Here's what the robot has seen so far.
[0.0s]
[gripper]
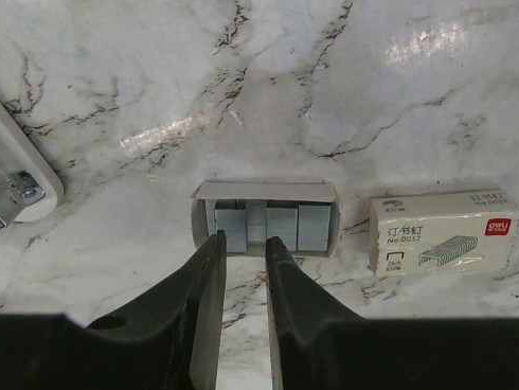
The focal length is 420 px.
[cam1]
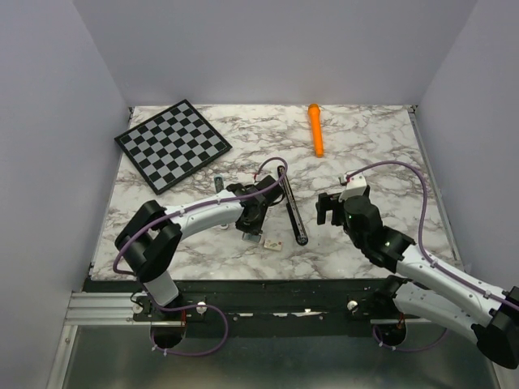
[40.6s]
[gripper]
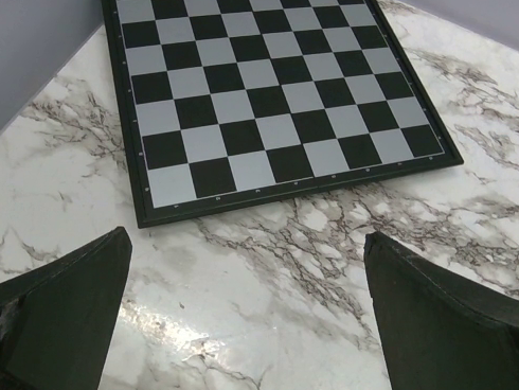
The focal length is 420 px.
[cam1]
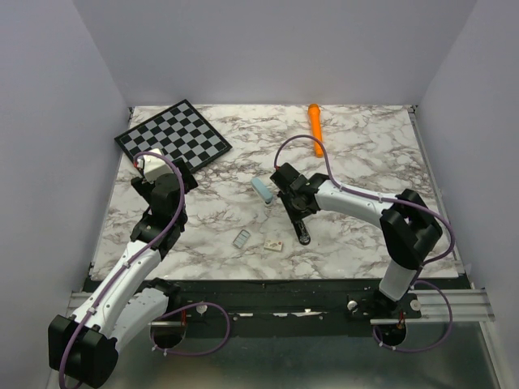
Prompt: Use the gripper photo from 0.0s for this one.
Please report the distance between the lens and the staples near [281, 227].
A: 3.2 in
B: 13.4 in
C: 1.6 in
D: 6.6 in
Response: D

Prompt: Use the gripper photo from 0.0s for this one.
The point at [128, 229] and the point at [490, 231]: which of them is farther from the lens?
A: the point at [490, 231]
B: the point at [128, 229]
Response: B

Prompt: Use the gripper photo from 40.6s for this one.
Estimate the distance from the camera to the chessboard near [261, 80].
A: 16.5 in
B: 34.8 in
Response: A

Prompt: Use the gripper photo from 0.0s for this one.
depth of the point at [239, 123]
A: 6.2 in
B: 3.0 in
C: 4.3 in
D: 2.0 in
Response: A

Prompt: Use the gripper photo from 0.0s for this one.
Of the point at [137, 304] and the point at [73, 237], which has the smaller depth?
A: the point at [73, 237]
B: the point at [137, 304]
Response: B

